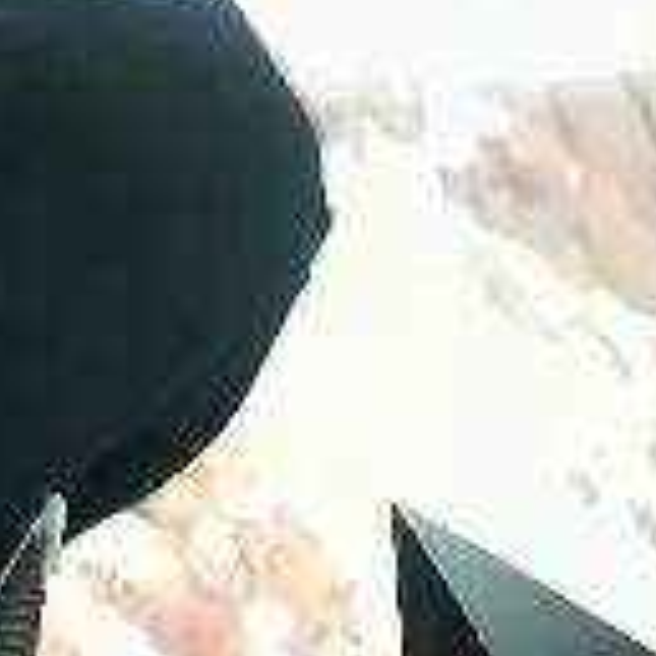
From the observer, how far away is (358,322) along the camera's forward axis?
411 millimetres

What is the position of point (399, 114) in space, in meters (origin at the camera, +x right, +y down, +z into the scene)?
(0.024, -0.075, 0.418)

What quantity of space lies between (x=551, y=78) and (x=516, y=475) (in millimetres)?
139

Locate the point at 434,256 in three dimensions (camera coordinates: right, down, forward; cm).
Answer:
(3.7, -2.5, 41.6)

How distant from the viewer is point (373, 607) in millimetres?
404

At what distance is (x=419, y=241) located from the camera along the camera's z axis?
1.364 feet

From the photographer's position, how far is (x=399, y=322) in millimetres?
413

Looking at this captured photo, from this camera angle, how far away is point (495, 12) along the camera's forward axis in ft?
1.386

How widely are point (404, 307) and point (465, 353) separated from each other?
0.088 feet

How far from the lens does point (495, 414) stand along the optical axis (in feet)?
1.357

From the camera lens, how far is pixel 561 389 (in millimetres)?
417

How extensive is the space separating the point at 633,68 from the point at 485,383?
122 mm

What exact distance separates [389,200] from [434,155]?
0.023 m

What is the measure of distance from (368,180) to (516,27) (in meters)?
0.074

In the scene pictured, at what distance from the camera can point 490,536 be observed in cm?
40.7

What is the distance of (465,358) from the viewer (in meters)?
0.414

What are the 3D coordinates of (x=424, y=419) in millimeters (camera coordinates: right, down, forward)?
(33, 32, 411)
